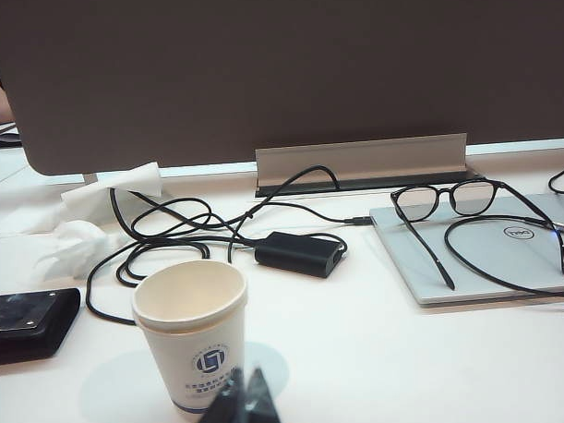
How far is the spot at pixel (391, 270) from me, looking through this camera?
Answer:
45.3 cm
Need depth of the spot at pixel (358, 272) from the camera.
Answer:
45.4 cm
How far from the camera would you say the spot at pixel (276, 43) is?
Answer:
70.3 cm
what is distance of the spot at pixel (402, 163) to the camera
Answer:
75.4 cm
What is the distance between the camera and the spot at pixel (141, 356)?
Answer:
36.2 cm
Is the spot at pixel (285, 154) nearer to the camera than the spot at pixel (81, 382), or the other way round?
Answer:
the spot at pixel (81, 382)
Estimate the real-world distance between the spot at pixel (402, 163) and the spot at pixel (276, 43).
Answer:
30.1 cm
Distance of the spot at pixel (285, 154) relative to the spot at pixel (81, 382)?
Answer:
50.2 cm
